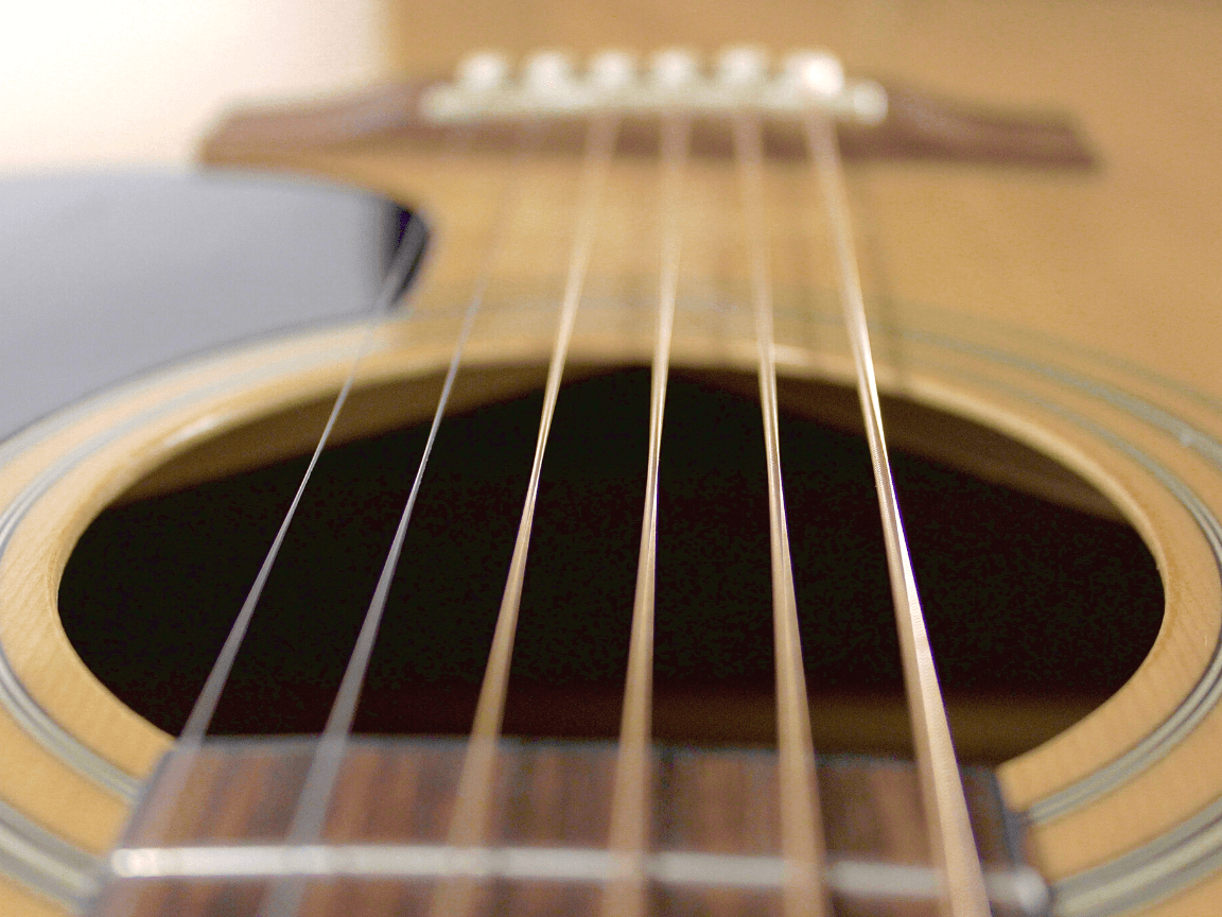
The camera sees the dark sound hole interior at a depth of 5.7 in.
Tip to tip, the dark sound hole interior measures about 3.9 in.
